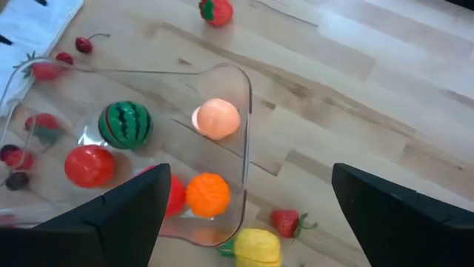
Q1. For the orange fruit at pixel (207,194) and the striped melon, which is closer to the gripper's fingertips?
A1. the orange fruit

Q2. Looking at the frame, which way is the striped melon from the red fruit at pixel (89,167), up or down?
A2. up

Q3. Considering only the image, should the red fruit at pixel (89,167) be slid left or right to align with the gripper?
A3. right

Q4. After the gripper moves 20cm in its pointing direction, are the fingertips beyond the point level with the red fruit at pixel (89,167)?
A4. yes

